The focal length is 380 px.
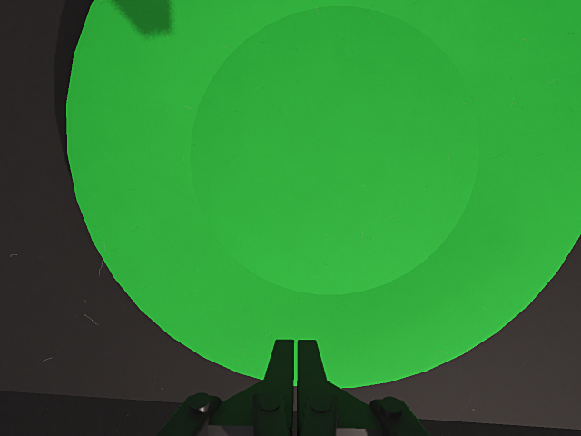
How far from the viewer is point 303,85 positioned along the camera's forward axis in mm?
186

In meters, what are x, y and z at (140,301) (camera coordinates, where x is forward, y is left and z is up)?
(0.208, 0.083, -0.046)

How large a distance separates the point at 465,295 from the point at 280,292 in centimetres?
10.5

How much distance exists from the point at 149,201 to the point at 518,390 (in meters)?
0.261

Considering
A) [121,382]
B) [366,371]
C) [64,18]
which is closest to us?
[64,18]

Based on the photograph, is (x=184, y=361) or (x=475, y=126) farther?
(x=184, y=361)

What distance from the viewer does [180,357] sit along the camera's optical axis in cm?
24.2

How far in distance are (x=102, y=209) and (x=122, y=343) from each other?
9.6 centimetres

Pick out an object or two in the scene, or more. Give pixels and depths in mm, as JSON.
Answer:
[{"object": "plate", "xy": [329, 171], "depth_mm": 200}]

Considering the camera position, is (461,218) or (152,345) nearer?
(461,218)

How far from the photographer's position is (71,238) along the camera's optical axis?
0.216 m

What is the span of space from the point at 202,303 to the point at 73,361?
10.3 centimetres

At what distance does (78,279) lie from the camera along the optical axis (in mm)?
224

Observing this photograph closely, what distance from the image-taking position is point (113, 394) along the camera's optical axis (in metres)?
0.251

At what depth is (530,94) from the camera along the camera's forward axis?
0.181 metres

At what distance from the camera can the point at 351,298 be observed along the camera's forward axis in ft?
0.730

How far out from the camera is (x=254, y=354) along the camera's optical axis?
0.222 meters

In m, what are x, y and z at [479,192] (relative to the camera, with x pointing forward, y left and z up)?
(0.202, -0.101, 0.014)
